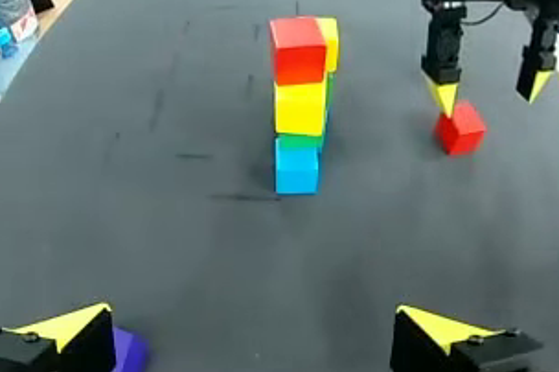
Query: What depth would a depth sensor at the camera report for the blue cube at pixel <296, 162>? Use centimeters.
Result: 27.2 cm
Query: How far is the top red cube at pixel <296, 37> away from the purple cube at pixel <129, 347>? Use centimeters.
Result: 20.6 cm
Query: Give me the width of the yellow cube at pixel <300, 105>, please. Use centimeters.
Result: 3.0 cm
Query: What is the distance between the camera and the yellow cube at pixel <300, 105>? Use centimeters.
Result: 23.0 cm
